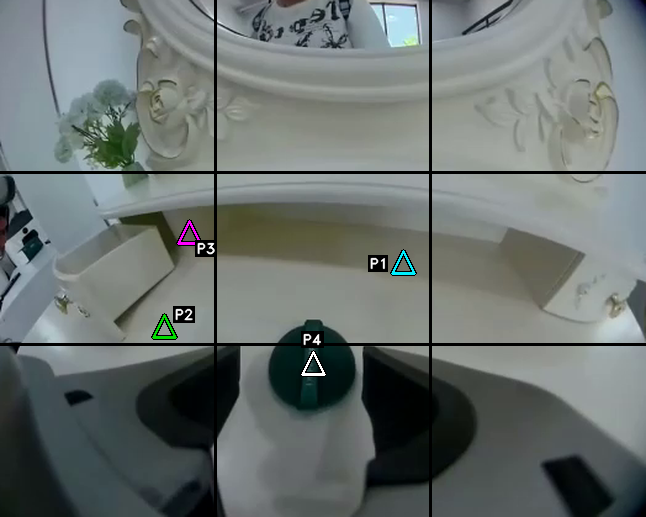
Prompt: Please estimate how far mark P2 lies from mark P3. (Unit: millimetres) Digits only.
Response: 111

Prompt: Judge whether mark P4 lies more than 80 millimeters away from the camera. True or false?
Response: True.

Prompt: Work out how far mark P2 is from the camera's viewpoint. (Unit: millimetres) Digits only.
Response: 127

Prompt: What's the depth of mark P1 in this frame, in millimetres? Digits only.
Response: 184

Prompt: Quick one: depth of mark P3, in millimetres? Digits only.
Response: 185

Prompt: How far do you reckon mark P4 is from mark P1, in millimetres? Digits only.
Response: 134

